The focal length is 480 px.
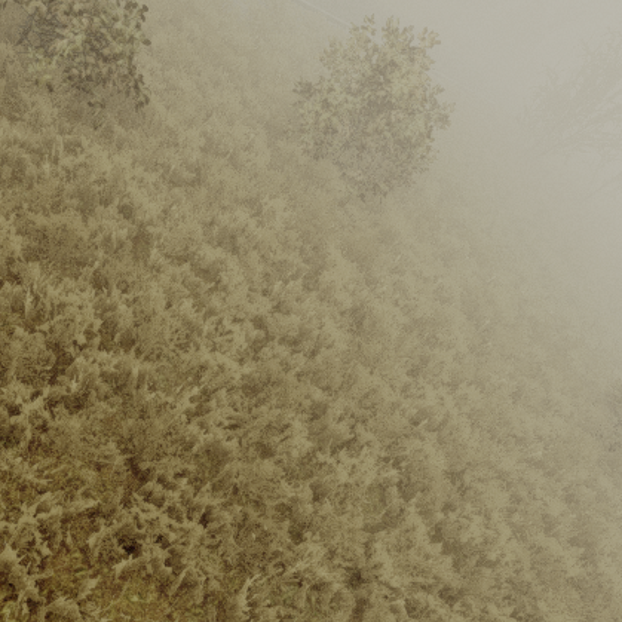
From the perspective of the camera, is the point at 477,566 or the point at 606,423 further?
the point at 606,423

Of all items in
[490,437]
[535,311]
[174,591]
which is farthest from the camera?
[535,311]

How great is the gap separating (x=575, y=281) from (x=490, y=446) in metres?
11.3

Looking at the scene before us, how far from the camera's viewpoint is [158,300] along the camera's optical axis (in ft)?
16.0

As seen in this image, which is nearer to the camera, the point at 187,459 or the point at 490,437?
the point at 187,459

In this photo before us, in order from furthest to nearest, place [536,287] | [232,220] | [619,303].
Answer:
[619,303], [536,287], [232,220]

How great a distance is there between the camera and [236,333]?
544cm

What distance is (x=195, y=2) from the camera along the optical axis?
36.7 feet

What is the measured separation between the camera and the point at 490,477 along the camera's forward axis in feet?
22.6

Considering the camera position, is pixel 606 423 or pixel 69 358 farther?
pixel 606 423

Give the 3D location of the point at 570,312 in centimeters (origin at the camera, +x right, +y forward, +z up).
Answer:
(717, 1406, -13)

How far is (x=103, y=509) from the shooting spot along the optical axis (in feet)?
12.2

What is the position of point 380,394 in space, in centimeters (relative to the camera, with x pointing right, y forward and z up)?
(88, 618, -110)

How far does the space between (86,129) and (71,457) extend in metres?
4.54

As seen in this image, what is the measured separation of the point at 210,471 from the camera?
459 cm

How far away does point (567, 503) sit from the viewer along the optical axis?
835 cm

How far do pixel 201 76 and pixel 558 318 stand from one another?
10505mm

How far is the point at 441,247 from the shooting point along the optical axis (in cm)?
1169

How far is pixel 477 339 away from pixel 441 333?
864mm
